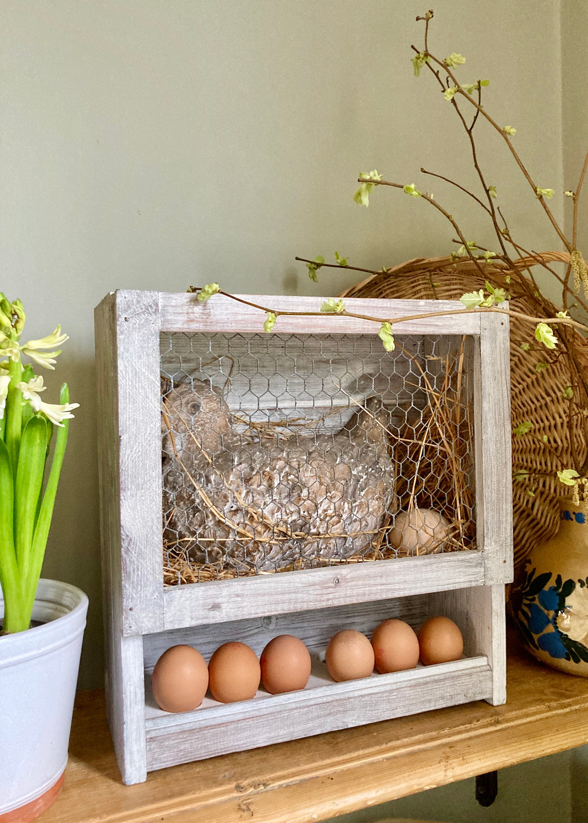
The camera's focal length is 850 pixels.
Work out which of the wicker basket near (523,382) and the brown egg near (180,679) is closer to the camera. I'd say the brown egg.
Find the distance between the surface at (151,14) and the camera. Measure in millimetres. Roughly 801 millimetres from the viewpoint.
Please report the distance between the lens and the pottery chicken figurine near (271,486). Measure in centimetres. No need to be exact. Roughly 68 centimetres.
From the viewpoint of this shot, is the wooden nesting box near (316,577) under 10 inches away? No.
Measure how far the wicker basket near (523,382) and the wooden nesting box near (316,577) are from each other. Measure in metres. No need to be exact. My estimate is 0.34 metres.
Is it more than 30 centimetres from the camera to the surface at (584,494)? Yes.
